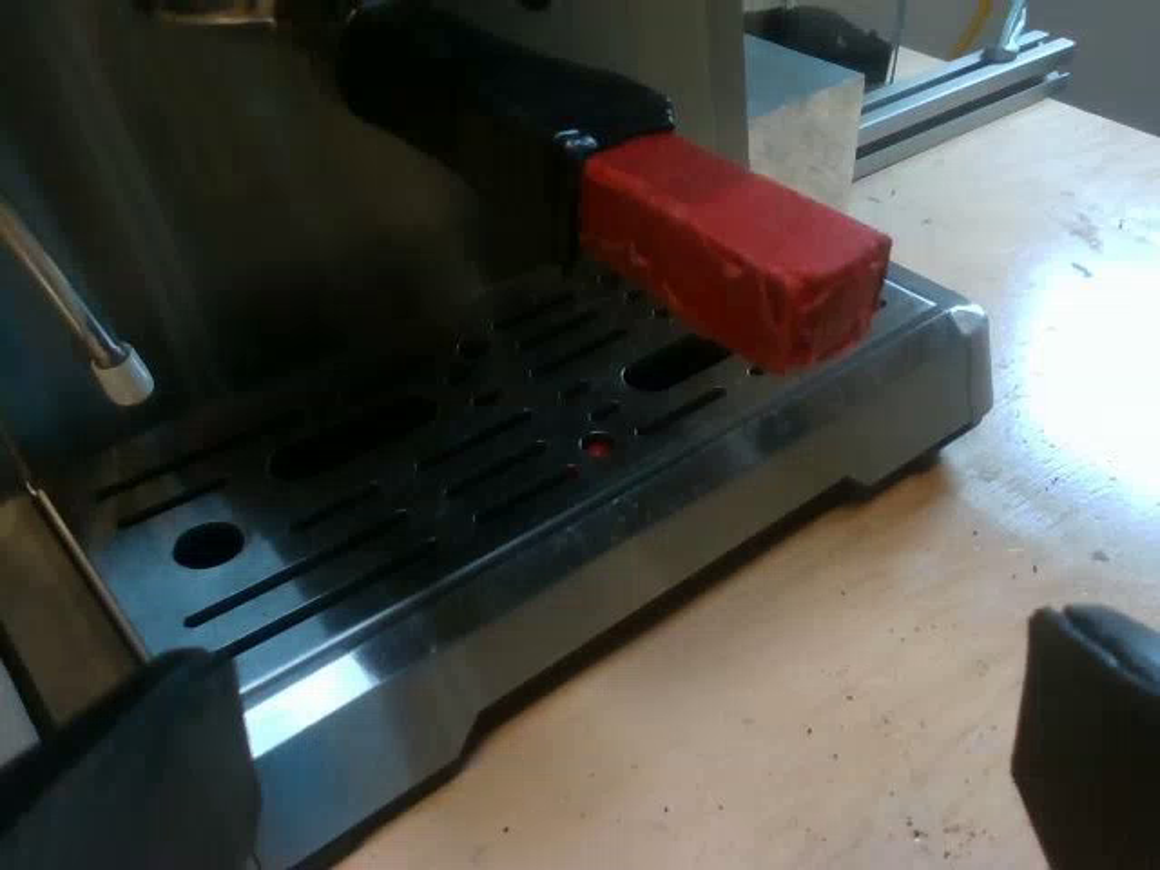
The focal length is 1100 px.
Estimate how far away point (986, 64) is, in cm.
63.7
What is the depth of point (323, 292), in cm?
35.7
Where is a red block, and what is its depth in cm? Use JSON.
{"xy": [767, 270], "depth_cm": 14.6}
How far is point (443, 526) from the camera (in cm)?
30.4
